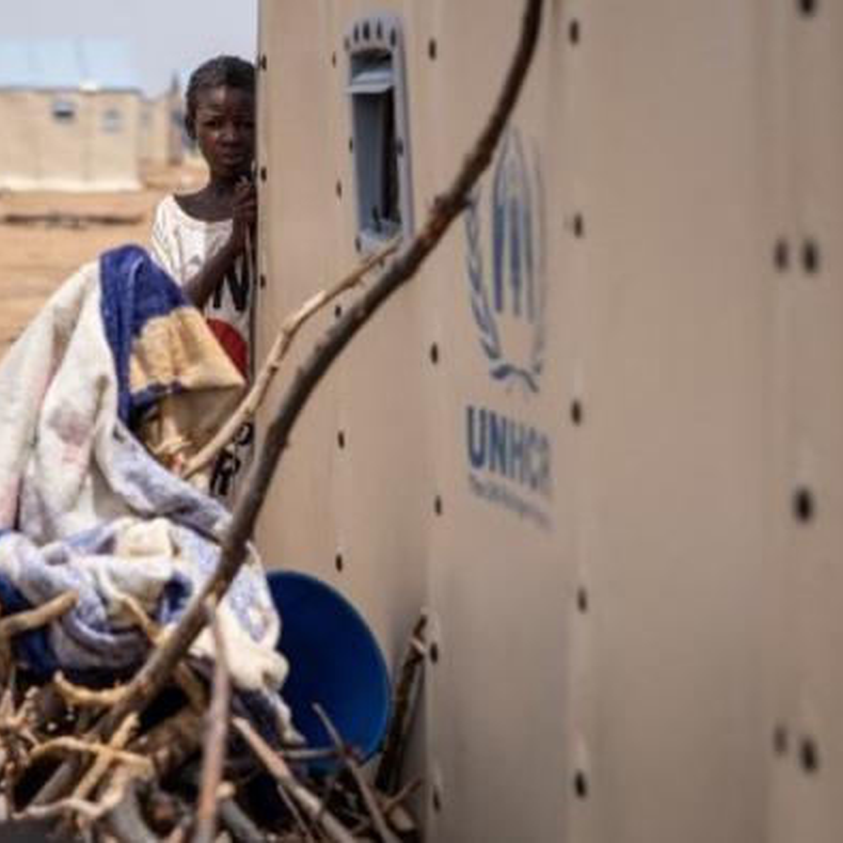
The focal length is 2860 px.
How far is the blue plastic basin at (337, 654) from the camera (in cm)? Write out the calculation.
Opposite edges: (310, 574), (330, 749)
Real size ≈ 30.4 cm
Apparent size = √((330 - 310)² + (749 - 574)²) = 176 px
Distance = focal length · real size / apparent size = 2860 · 30.4 / 176 = 494.0 cm
